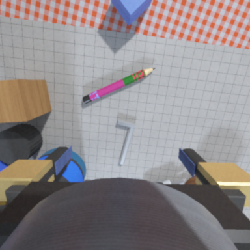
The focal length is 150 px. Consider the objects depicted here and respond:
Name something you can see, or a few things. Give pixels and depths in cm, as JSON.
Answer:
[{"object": "cap", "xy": [17, 143], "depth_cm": 16.4}, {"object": "block", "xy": [15, 99], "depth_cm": 13.0}, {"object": "pencil", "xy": [117, 85], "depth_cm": 17.0}, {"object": "hex key", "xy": [127, 139], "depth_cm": 19.1}]

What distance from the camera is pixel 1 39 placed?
6.36 inches

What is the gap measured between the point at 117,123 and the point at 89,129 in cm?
3.5

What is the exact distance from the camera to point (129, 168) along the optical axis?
0.209 m

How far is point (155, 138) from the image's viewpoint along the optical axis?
0.198 metres

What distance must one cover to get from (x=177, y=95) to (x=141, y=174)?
0.116 meters

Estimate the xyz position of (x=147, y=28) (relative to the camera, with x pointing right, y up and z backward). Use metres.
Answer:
(0.024, 0.103, -0.163)

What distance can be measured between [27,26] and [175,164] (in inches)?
9.41

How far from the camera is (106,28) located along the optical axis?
6.39 inches

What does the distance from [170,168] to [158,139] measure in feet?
0.156

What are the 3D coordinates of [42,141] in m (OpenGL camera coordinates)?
(-0.105, -0.021, -0.193)

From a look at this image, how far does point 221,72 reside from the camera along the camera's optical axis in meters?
0.178

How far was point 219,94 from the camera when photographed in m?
0.185

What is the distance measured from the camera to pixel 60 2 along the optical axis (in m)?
0.155

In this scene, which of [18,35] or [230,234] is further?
[18,35]

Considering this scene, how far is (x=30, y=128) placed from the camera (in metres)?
0.181
